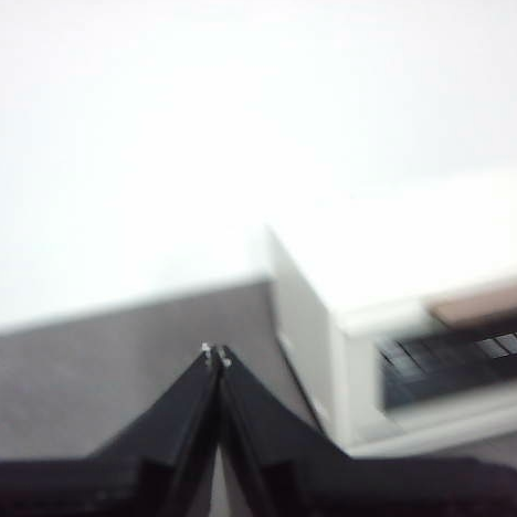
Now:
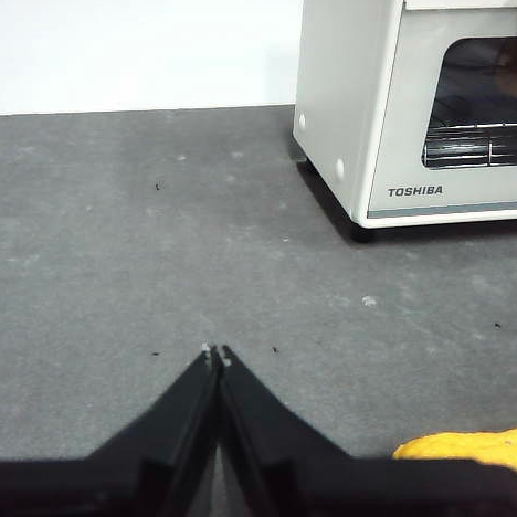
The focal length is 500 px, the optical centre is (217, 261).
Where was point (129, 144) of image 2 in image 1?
[149, 352]
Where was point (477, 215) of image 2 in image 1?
[432, 438]
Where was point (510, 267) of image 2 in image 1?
hidden
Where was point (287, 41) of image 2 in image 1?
[266, 233]
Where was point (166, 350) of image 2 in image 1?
out of view
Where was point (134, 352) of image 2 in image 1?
out of view
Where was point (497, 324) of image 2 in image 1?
out of view
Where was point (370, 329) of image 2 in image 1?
out of view
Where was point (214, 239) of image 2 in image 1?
hidden
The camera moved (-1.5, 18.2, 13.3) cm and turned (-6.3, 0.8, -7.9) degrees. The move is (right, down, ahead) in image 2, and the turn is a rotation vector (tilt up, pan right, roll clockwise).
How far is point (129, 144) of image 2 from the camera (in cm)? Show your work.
In image 1: (149, 352)
Lens distortion: small
Without the rotation = (149, 352) rotated by (6.3, -0.8, 7.9) degrees = (135, 286)
Shift in y = 286 - 144 = 142 px
Pixels from centre = 286 - 261 = 25 px
Depth = (focal length * move down - pixels from centre * move ahead) / shift = (500 * 18.2 - 25 * 13.3) / 142 = (9100 - 332.5) / 142 = 8767.5 / 142 = 61.7 cm
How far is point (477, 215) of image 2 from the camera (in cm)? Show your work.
In image 1: (432, 438)
Lens distortion: small
Without the rotation = (432, 438) rotated by (6.3, -0.8, 7.9) degrees = (395, 403)
Shift in y = 403 - 215 = 188 px
Pixels from centre = 403 - 261 = 142 px
Depth = (focal length * move down - pixels from centre * move ahead) / shift = (500 * 18.2 - 142 * 13.3) / 188 = (9100 - 1888.6) / 188 = 7211.4 / 188 = 38.4 cm
